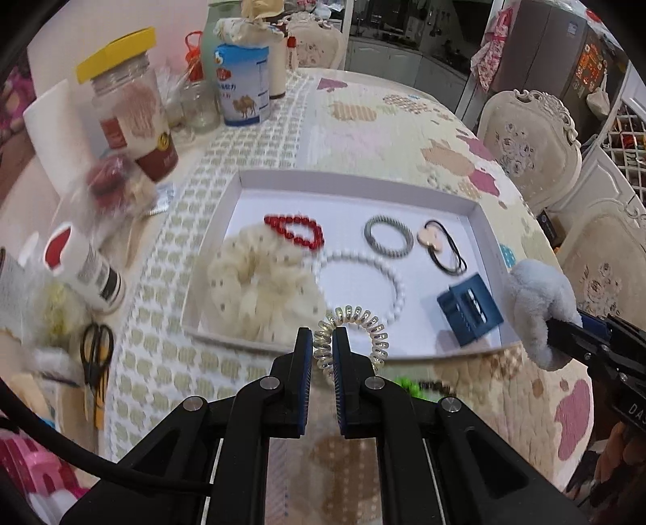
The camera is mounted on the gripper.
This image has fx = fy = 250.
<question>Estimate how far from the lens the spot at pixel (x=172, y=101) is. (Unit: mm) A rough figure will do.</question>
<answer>around 328 mm</answer>
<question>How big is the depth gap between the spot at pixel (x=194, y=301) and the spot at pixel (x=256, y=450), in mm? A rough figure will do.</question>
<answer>around 143 mm</answer>
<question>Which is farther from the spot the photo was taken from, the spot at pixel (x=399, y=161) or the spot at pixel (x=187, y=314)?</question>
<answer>the spot at pixel (x=399, y=161)</answer>
